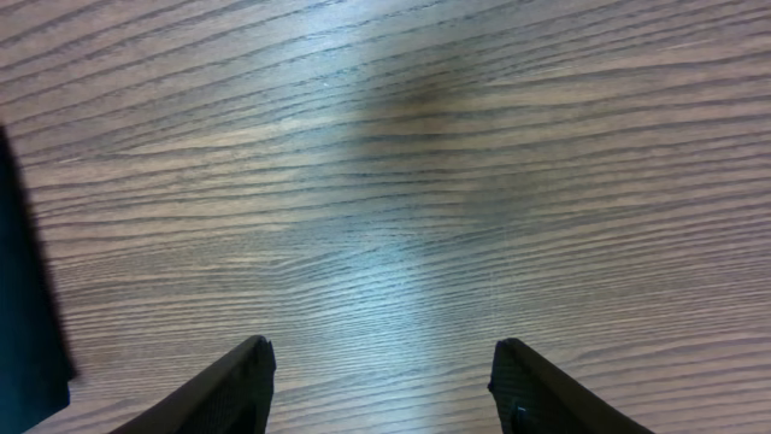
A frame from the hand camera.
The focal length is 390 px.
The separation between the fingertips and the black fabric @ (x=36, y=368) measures 25.5 centimetres.
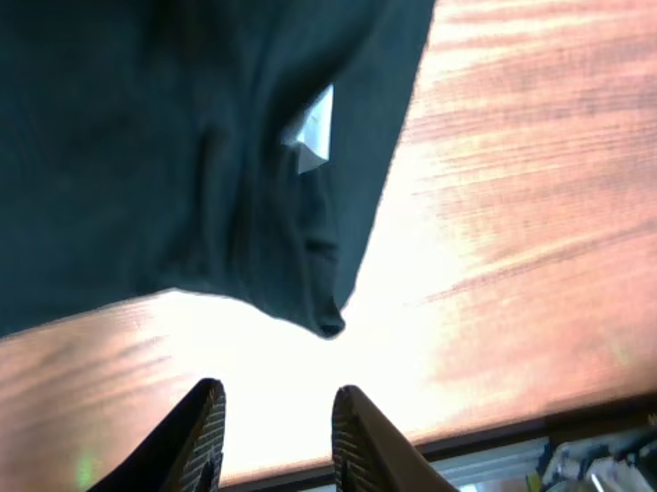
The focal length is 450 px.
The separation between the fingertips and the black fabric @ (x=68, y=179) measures 14.2 centimetres.
